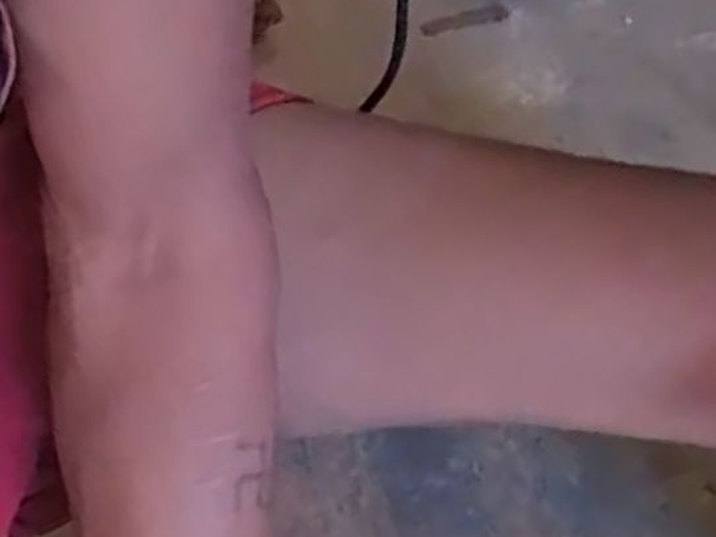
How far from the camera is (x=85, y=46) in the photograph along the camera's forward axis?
0.895ft

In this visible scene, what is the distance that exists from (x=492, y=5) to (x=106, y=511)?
484mm

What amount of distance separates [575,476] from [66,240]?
285 mm

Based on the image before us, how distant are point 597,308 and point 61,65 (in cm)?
23.3

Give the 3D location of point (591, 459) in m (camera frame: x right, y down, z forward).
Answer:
(0.122, 0.100, 0.507)

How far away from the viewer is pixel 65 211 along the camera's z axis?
0.341 m

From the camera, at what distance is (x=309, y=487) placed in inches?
19.45

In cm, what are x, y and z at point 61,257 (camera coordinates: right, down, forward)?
(-10.0, -0.3, 34.5)

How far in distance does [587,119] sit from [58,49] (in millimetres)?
436

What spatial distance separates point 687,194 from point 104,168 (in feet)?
0.801

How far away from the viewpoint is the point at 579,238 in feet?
1.386

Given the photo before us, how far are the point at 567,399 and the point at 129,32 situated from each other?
0.728 ft

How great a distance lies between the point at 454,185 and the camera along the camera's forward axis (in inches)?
17.12

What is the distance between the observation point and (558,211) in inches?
16.89

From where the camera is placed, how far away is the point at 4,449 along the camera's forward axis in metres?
0.411

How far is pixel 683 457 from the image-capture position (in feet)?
1.646

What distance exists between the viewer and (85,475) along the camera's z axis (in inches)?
13.41

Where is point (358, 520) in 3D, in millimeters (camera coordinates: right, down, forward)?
(0, 125, 487)
